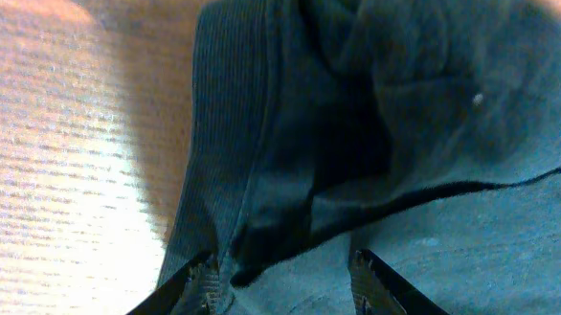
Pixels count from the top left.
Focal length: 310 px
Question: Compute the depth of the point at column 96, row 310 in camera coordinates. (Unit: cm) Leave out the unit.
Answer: 11

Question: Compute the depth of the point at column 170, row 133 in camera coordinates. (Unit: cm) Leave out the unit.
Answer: 9

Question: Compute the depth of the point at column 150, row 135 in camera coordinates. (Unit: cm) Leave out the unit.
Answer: 9

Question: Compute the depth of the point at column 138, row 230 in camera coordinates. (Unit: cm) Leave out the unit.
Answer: 10

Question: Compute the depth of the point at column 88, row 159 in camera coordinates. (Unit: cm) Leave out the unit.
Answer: 9

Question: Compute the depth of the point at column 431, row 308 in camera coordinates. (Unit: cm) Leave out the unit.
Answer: 6

